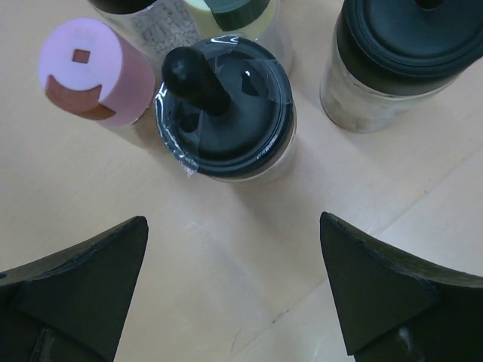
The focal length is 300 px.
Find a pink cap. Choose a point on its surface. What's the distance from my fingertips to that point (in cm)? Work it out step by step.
Where the fingertips would meet: pixel (232, 221), depth ≈ 14.9 cm
Pink cap: pixel (94, 75), depth ≈ 13.9 cm
Ahead = object depth − fingertip depth = 13.9 − 14.9 = -1.0 cm
Right of the fingertips ≈ -6.5 cm
Down from the fingertips ≈ -7.0 cm
Straight-line distance = √(ahead² + right² + down²) = √((-1.0)² + (-6.5)² + (-7.0)²) = 9.6 cm
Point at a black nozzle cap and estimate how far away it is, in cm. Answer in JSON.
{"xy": [189, 75], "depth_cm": 8.5}
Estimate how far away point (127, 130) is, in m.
0.175
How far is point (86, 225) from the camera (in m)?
0.259
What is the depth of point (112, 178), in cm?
25.5
